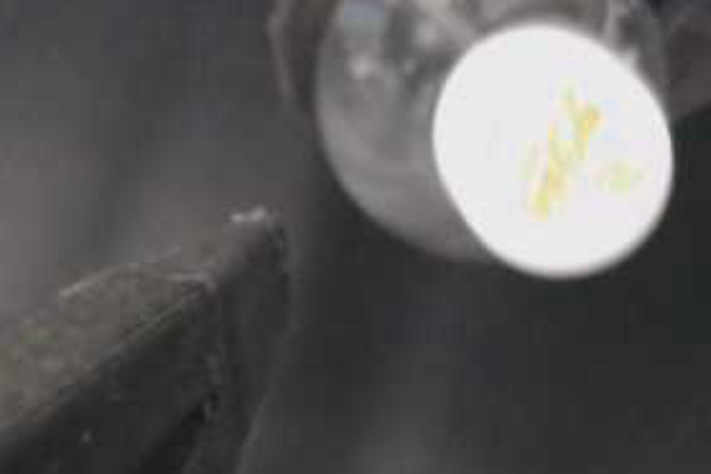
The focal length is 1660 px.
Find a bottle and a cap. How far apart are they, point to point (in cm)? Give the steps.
Bottle: at (488, 64), depth ≈ 22.6 cm
Cap: at (551, 128), depth ≈ 22.6 cm
Offset in the image plane ≈ 1.2 cm
Depth offset = 22.6 − 22.6 = 0.0 cm
Distance = √(offset in the image plane² + depth offset²) = √(1.2² + 0.0²) = 1.2 cm
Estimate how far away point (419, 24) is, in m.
0.292
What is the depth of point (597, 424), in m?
0.444
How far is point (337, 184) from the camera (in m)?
0.423
